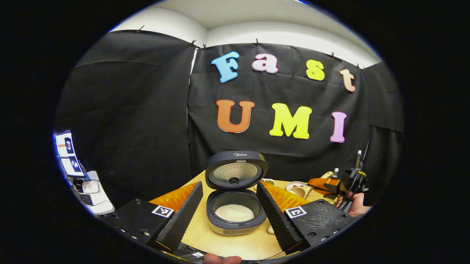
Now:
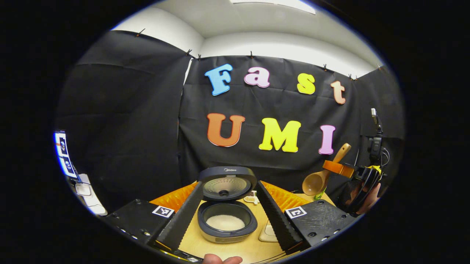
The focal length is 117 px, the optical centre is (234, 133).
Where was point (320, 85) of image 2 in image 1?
[329, 72]
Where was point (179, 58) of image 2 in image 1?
[184, 48]
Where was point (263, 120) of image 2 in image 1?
[273, 105]
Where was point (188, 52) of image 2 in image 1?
[193, 42]
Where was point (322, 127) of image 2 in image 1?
[333, 114]
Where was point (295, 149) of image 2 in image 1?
[306, 136]
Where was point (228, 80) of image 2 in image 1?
[235, 66]
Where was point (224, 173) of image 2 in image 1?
[235, 158]
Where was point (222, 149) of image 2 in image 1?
[232, 136]
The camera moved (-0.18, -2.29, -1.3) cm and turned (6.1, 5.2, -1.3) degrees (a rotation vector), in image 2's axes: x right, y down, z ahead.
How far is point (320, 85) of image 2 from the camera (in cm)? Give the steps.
Match in image 1: (329, 72)
Lens distortion: too large to triangulate
Depth ~ 74.1 cm
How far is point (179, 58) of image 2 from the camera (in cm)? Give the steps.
Match in image 1: (184, 48)
Lens distortion: too large to triangulate
Depth ~ 75.6 cm
